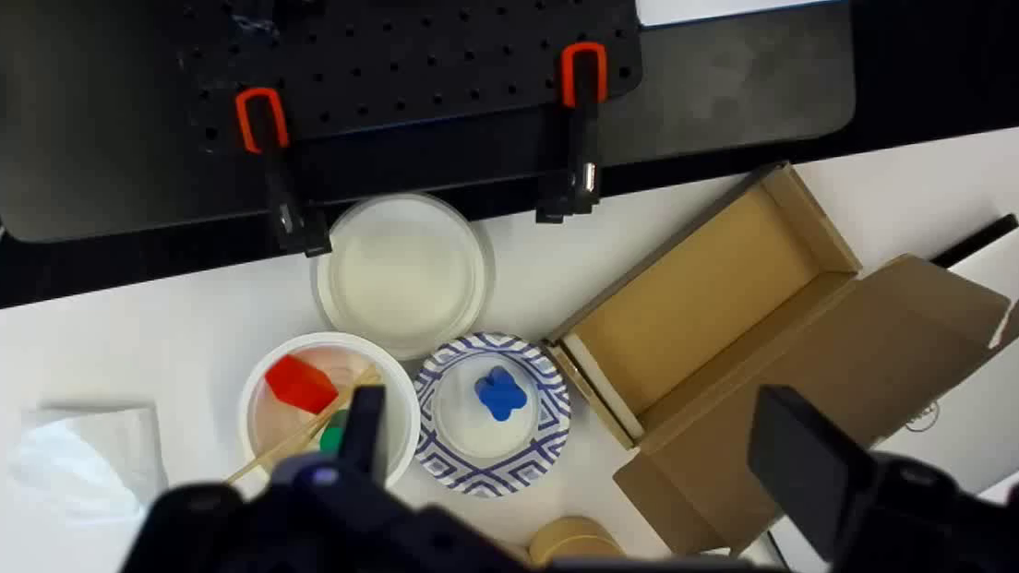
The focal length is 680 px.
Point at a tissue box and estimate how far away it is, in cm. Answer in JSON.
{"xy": [744, 312], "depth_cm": 65.1}
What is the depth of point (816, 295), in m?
0.634
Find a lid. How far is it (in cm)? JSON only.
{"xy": [403, 268], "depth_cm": 63.6}
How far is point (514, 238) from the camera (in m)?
0.638
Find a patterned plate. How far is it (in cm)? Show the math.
Location: (490, 478)
Endpoints: (493, 333), (493, 496)
Size in pixels = 496 − 333 = 163 px
Real size ≈ 15.2 cm
Distance = focal length × real size / size in pixels = 680 × 15.2 / 163 = 63.4 cm
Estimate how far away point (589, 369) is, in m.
0.611
